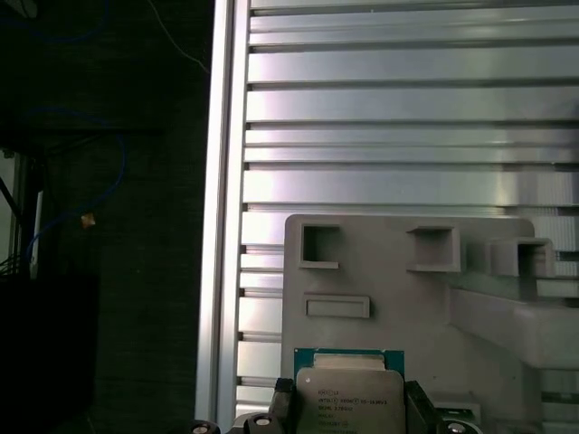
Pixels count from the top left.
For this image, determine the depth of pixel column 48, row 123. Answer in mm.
1412 mm
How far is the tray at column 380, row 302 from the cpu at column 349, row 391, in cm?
18.2 cm
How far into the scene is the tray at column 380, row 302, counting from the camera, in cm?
32.2 cm
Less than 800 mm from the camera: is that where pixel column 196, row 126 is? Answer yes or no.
no
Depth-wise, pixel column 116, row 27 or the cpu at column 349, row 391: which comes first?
the cpu at column 349, row 391
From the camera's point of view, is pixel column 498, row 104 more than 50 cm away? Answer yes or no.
no
